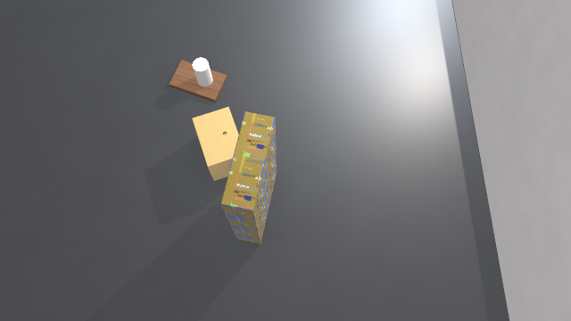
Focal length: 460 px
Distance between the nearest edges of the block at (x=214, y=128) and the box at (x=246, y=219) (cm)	0.8
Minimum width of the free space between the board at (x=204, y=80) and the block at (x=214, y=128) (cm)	4.6
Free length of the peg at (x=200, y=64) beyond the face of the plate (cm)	4.6
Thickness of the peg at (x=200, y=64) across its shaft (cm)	2.4
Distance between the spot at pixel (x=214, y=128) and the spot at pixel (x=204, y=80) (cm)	10.6
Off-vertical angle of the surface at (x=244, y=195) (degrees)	90
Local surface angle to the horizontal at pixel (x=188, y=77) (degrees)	0
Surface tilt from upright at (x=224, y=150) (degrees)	90
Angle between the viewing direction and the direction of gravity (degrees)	20
